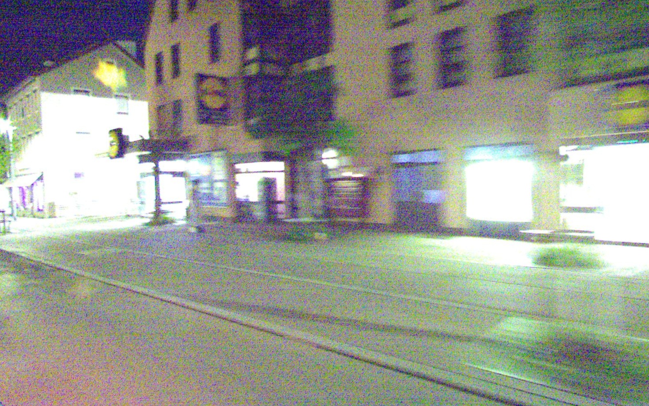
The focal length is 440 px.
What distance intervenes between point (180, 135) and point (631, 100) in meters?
19.4

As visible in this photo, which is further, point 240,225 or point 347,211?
point 240,225

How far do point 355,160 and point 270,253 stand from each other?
21.3ft

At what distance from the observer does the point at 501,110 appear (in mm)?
11567

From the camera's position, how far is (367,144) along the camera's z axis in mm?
15144

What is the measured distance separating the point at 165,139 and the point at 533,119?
15150 millimetres

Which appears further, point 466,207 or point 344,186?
point 344,186

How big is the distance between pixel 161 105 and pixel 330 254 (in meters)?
18.5

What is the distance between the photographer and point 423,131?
13433 millimetres

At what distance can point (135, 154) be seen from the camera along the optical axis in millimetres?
22460

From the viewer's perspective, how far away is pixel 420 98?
13.4 m

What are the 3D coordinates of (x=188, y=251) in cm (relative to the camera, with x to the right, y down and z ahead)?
(-337, 117, 1122)

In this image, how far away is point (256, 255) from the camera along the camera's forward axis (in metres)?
9.89

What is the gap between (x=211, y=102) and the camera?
18.3 meters

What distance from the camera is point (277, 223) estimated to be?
1795 centimetres

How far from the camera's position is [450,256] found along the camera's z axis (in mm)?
8598

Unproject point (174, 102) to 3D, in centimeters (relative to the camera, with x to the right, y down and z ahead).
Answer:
(-758, -497, 2279)

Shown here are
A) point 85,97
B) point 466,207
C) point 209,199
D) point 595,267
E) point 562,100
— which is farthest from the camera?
point 85,97

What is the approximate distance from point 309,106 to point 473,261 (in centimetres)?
678

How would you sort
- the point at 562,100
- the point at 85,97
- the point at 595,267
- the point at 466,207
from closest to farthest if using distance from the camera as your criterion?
1. the point at 595,267
2. the point at 562,100
3. the point at 466,207
4. the point at 85,97

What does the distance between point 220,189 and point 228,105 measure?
361cm

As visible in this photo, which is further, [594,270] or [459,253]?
[459,253]

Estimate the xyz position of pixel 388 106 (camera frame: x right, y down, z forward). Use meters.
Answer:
(2.12, -3.08, 14.37)
